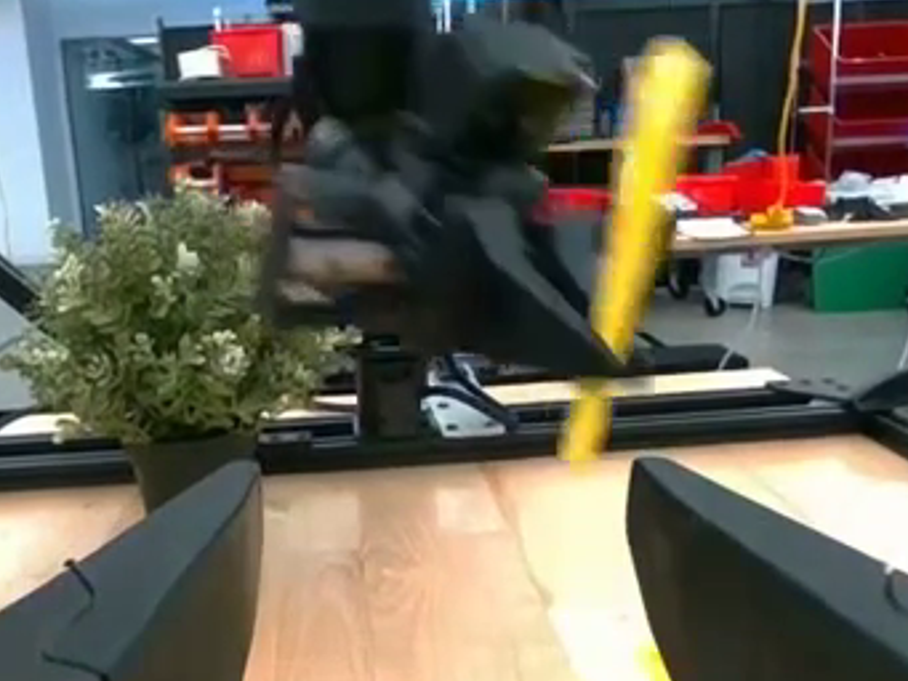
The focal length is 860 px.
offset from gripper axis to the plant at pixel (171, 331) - left: 12 cm, then down: 10 cm
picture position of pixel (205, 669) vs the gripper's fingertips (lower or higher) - lower
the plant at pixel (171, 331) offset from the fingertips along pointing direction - 36 cm
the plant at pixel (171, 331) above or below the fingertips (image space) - above
